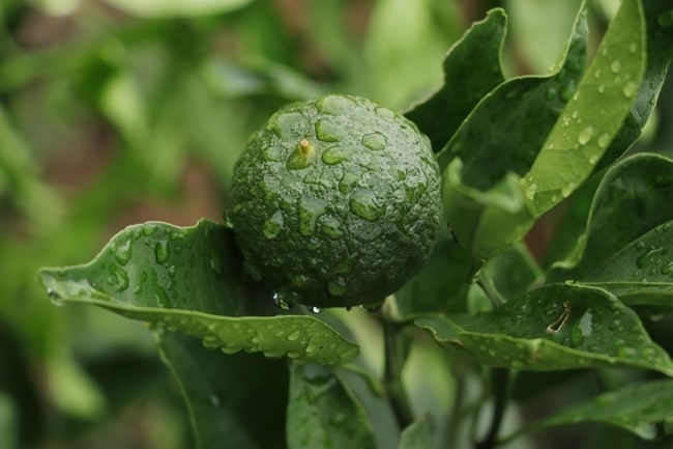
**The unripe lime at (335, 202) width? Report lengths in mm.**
Approx. 38 mm

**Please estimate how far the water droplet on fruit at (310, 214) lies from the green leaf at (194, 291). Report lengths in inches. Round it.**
Approx. 1 in

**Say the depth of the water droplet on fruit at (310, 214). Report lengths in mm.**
Approx. 229 mm

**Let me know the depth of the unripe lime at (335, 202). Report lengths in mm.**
Approx. 229 mm

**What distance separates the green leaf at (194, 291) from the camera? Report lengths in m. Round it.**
Approx. 0.24 m

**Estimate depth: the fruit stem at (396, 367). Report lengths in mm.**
Approx. 283 mm

